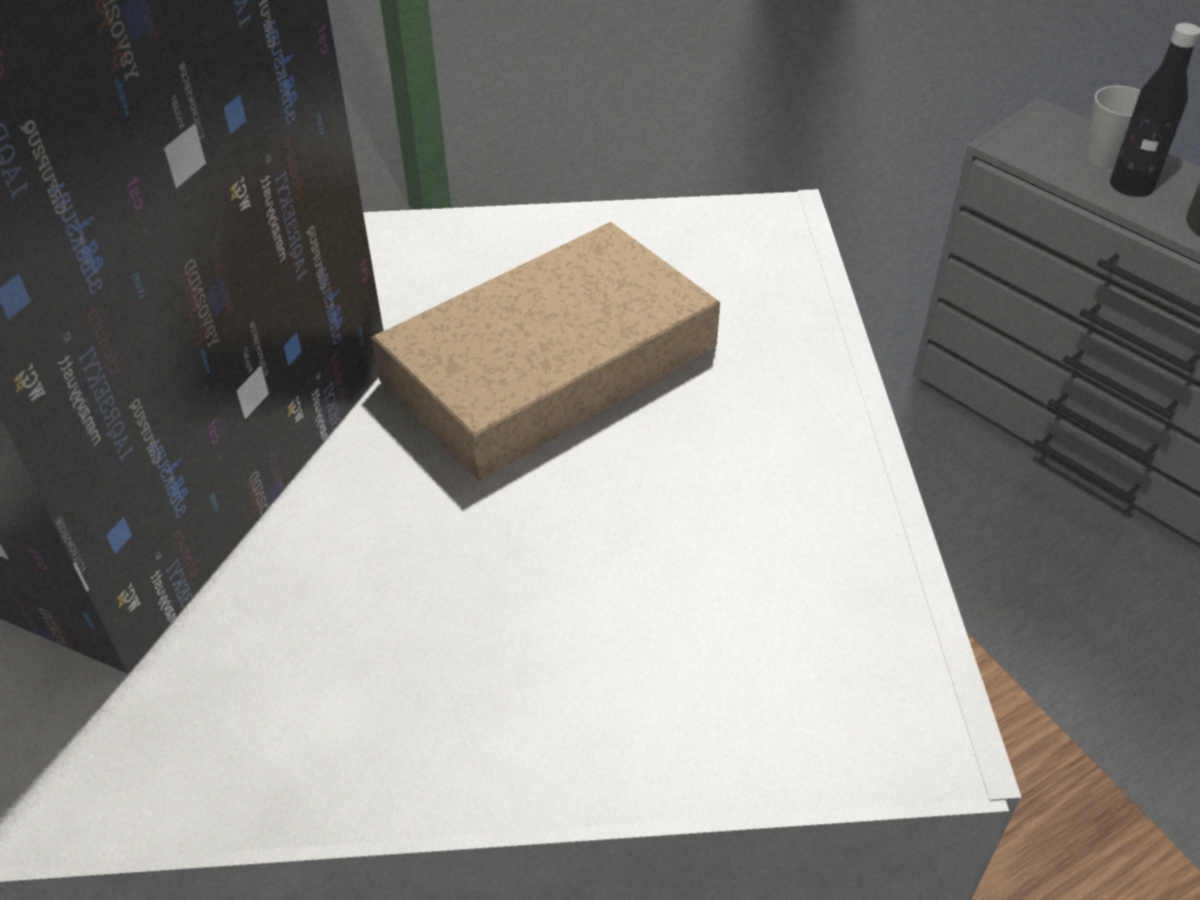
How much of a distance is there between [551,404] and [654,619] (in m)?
0.087

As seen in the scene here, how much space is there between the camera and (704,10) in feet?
9.931

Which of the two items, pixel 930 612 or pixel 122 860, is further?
pixel 930 612

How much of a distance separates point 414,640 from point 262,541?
2.65 inches

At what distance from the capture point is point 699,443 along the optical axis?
17.40 inches

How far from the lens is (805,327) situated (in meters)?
0.485

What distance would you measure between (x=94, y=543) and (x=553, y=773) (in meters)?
0.142

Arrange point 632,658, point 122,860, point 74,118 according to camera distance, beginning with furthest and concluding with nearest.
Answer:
point 632,658, point 122,860, point 74,118

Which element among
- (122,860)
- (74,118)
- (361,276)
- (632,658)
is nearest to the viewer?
(74,118)

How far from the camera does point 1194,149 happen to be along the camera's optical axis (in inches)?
102.22

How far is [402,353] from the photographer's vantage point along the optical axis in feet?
1.446

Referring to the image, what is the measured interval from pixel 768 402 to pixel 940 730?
14.2 centimetres

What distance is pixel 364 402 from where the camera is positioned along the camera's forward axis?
1.501 feet

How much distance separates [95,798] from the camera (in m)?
0.348

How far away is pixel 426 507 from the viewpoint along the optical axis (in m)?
0.422

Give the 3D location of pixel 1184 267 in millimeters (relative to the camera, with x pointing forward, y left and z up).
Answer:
(1634, -767, 239)

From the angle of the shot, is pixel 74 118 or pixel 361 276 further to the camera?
pixel 361 276

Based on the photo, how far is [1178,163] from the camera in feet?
5.787

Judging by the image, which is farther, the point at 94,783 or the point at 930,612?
the point at 930,612

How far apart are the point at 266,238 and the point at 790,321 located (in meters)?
0.209

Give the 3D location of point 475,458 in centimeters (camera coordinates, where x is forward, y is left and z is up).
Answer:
(42.1, 4.2, -0.3)

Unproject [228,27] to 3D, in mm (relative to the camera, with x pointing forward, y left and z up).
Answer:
(330, 99, 112)

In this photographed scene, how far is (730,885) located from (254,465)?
0.199 m
